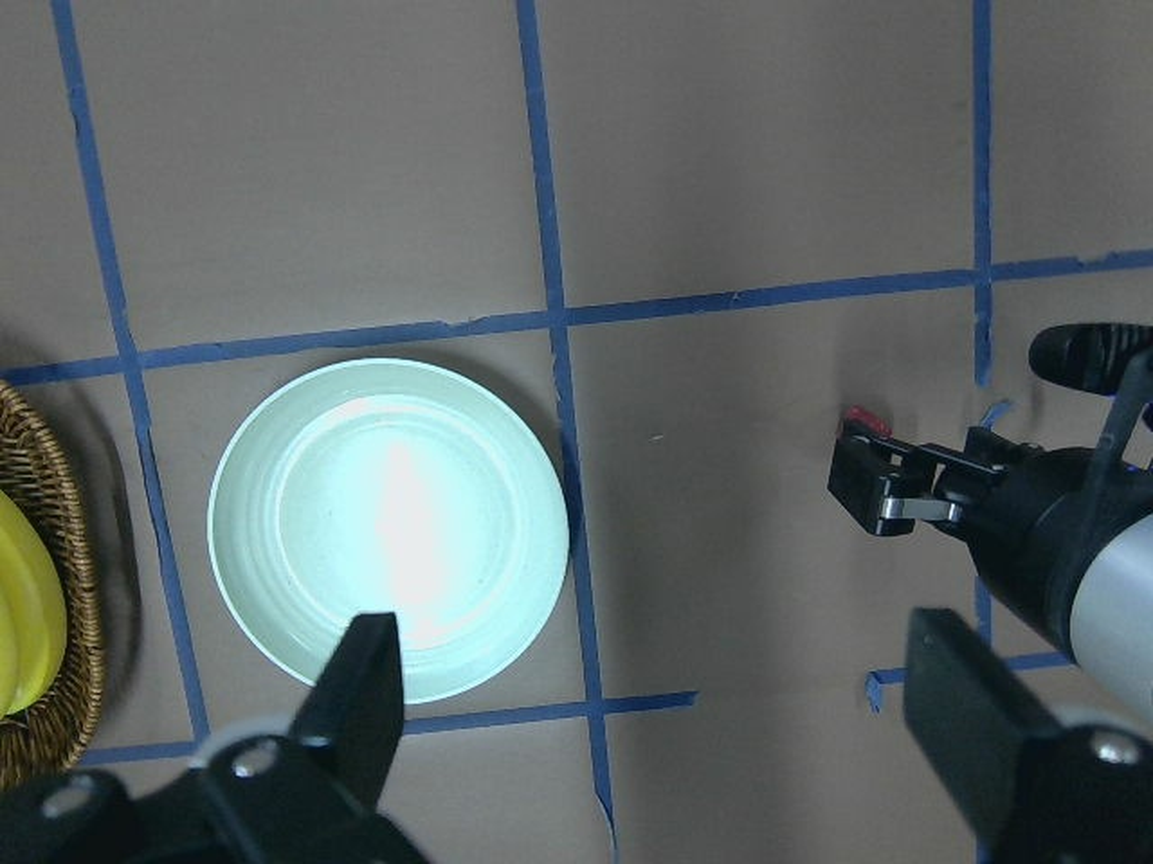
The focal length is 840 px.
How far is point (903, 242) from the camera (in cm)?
46.3
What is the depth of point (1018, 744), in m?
0.11
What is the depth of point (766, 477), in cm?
48.6
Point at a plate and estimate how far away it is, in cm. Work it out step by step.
Pixel: (382, 486)
Endpoints: (212, 493), (564, 561)
Apparent size = sqrt((564 - 212)^2 + (561 - 493)^2) = 359 px
Real size: about 19.6 cm
Distance = focal length * real size / apparent size = 840 * 19.6 / 359 = 45.9 cm
